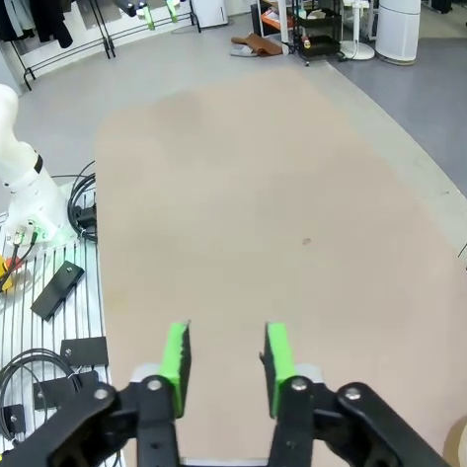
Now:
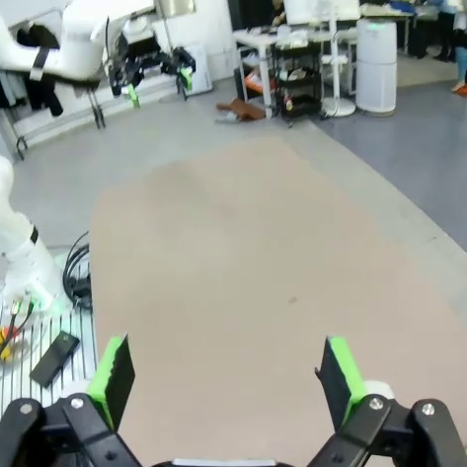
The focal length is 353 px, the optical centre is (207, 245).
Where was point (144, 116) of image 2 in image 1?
[156, 47]
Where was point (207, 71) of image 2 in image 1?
[223, 6]
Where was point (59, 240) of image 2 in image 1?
[64, 171]
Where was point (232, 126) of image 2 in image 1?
[247, 61]
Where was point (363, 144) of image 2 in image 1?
[381, 90]
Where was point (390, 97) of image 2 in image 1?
[411, 47]
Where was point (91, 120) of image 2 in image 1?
[101, 51]
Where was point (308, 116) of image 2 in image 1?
[326, 57]
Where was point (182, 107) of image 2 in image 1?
[196, 38]
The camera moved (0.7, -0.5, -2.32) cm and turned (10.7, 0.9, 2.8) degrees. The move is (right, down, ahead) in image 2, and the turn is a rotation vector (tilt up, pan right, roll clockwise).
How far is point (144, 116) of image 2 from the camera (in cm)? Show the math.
Match in image 1: (156, 47)
Lens distortion: too large to triangulate
Estimated depth ≈ 366.2 cm
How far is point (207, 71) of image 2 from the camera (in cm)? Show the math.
Match in image 1: (223, 6)
Lens distortion: too large to triangulate
Estimated depth ≈ 371.4 cm
